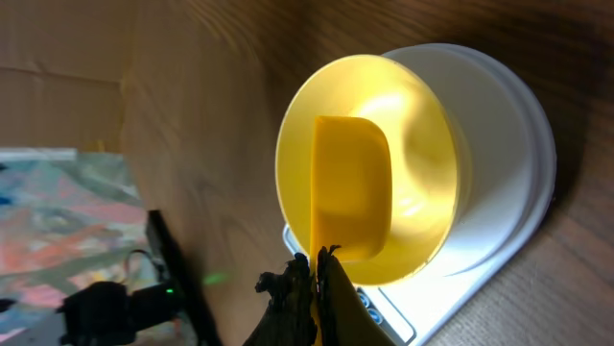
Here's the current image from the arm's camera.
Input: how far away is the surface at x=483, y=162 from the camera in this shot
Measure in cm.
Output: 15.3 cm.
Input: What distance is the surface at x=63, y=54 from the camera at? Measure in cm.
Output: 71.1 cm.
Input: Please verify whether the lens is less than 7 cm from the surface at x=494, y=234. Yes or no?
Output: No.
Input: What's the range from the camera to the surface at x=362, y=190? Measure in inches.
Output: 4.4 in.
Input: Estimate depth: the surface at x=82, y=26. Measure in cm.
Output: 69.8 cm.
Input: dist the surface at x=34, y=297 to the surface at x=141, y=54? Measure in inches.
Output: 36.6 in.
